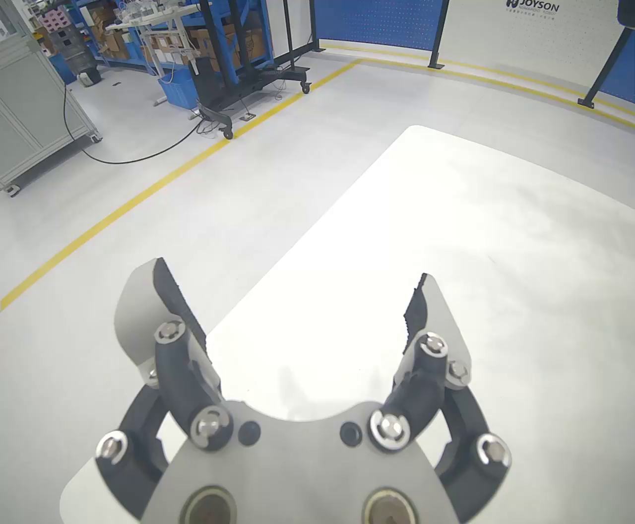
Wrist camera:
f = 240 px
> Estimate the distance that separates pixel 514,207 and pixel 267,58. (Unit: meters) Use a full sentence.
The distance from pixel 514,207 to pixel 267,58 is 3.14 meters.
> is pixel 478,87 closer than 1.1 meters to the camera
no
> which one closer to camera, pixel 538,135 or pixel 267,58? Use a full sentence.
Of pixel 267,58 and pixel 538,135, the one nearer the lens is pixel 538,135.
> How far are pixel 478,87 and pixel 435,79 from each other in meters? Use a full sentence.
The actual distance between pixel 478,87 and pixel 435,79 is close to 0.39 meters.
